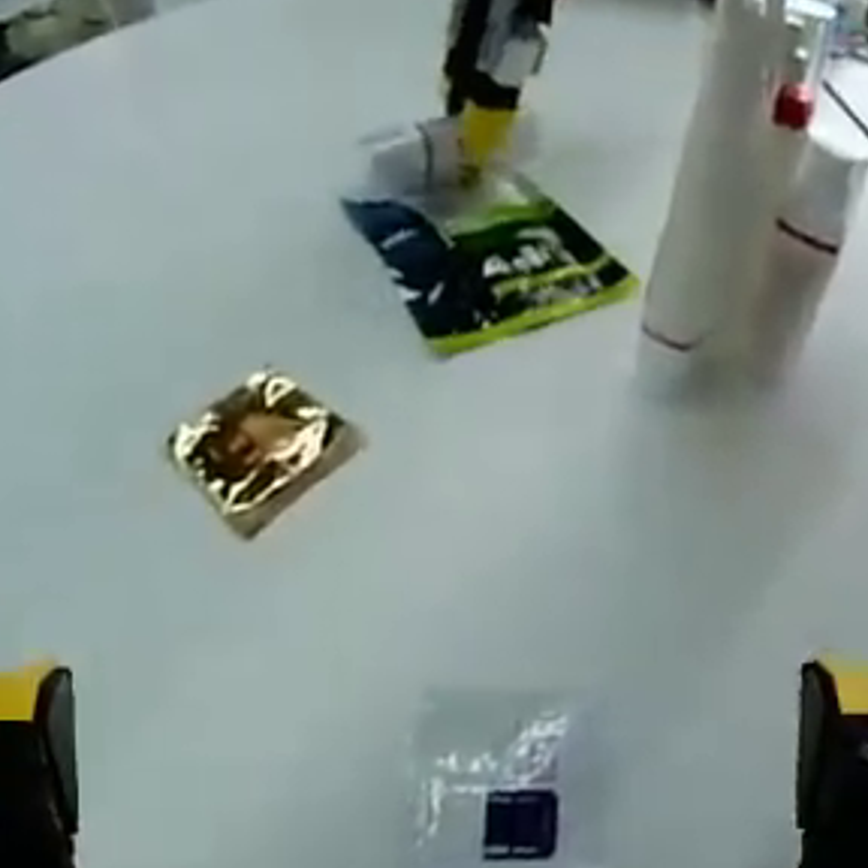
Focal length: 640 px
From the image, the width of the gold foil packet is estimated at 6.2cm.
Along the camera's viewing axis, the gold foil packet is 26.0cm out.
